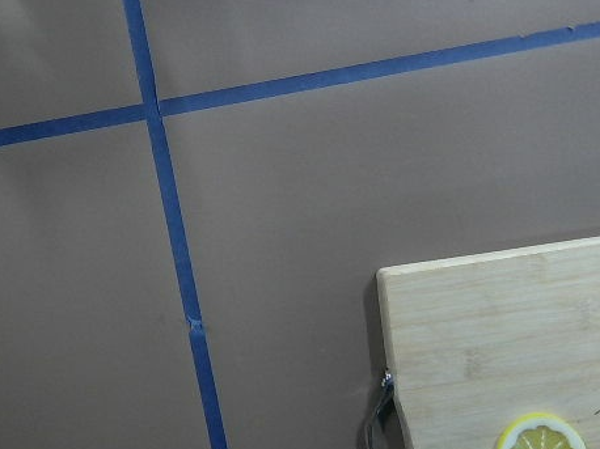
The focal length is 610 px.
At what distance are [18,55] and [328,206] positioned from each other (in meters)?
0.207

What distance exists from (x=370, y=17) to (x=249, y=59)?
0.258ft

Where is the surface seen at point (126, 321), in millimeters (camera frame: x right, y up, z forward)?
(-106, -59, 371)

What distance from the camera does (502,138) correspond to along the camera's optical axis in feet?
1.277

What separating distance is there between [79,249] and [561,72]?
0.319m

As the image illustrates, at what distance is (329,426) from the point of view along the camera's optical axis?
0.391m

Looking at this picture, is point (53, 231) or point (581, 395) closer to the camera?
point (53, 231)

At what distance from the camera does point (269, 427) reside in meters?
0.387

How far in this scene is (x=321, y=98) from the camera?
1.226 ft

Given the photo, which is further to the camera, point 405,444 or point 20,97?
point 405,444

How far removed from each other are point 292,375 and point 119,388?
10.7cm

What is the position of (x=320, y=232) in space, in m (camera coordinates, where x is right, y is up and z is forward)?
(0.012, -0.005, 0.381)

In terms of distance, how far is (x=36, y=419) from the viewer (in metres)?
0.369

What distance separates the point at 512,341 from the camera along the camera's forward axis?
384mm

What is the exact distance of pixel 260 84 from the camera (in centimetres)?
36.9

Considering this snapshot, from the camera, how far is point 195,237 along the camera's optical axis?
1.220ft

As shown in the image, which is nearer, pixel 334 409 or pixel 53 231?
pixel 53 231

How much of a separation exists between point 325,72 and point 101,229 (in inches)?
6.58

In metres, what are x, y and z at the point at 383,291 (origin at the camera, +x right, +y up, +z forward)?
(0.050, -0.040, 0.375)

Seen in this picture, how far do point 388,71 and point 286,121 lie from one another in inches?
2.78

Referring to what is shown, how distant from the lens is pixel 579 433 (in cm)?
39.3
